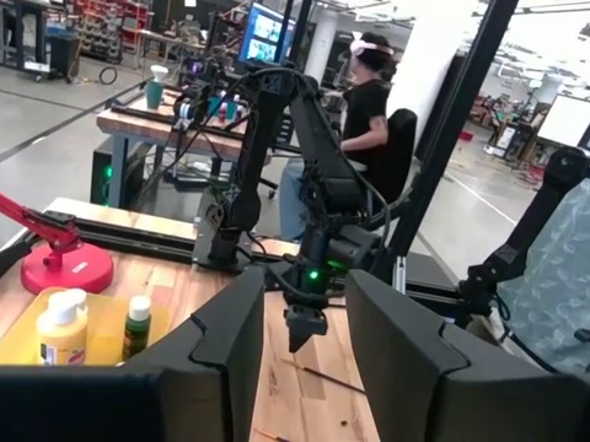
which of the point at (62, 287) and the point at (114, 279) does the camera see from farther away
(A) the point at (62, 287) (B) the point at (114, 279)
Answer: (B) the point at (114, 279)
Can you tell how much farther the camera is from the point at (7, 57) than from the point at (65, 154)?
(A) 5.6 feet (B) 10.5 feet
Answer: (A) 5.6 feet
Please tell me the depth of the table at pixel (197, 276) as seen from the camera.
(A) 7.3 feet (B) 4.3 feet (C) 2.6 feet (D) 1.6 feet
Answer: (C) 2.6 feet
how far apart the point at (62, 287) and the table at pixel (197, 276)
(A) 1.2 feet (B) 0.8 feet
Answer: (B) 0.8 feet
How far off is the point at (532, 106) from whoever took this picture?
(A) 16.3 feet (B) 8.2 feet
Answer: (A) 16.3 feet
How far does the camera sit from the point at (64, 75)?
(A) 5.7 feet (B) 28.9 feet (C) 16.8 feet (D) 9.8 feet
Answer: (C) 16.8 feet
